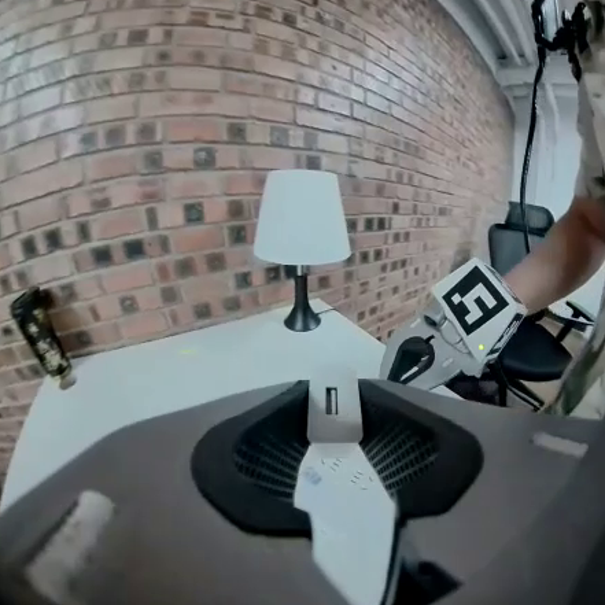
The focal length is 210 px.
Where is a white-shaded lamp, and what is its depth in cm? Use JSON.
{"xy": [303, 217], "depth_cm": 36.5}
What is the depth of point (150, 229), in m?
0.35
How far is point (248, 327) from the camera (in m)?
0.51
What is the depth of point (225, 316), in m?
0.51
